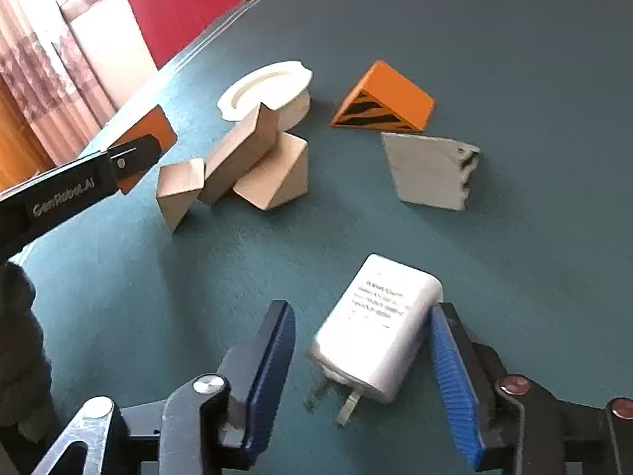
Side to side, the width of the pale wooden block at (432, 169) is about 3 cm.
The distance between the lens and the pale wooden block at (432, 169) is 15 cm.
